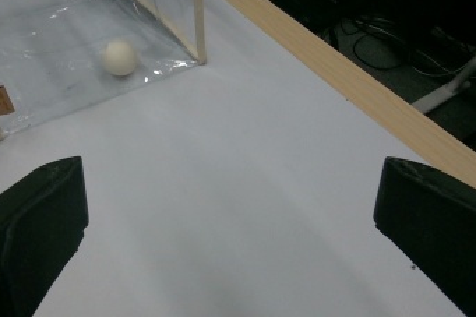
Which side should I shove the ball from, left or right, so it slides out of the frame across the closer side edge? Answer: right
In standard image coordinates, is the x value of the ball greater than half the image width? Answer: no
